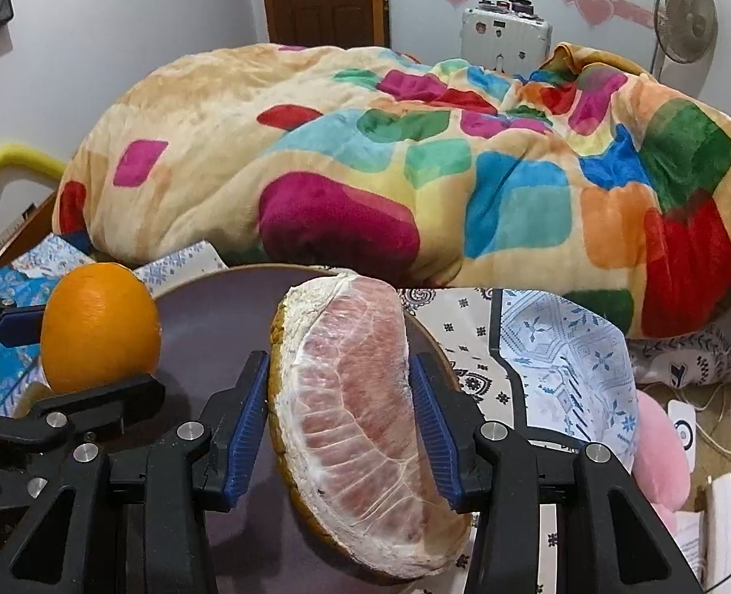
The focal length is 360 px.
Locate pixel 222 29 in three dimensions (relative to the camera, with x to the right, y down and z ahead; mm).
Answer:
(-872, -1678, 1687)

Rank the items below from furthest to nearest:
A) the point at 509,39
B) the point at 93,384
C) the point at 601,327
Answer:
the point at 509,39, the point at 601,327, the point at 93,384

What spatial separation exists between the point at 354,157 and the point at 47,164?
1.258m

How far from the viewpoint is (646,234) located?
0.981 ft

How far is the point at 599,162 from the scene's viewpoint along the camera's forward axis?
40.2cm

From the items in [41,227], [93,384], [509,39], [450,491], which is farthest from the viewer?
[509,39]

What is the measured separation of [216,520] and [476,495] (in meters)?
0.117

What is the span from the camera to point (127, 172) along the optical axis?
41.8 cm

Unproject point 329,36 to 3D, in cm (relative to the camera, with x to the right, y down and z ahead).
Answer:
(-21.8, -178.6, 201.6)

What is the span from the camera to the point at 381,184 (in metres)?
0.349

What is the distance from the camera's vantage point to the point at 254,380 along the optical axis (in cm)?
9.8

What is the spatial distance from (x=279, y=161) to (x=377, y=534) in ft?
1.068

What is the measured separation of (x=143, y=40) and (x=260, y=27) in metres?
1.184

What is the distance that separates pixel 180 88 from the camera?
50.3 centimetres

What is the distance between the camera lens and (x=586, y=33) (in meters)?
1.159

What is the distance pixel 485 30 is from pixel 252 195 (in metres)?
1.360

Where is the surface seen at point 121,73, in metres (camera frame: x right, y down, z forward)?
(-1.057, -0.972, 1.089)

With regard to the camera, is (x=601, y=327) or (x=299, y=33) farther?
(x=299, y=33)

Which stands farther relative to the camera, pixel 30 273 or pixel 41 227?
pixel 41 227

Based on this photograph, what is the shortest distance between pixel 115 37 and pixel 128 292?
1.707 metres

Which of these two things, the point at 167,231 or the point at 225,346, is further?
the point at 167,231

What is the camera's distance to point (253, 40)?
6.750 feet

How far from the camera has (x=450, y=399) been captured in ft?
0.307
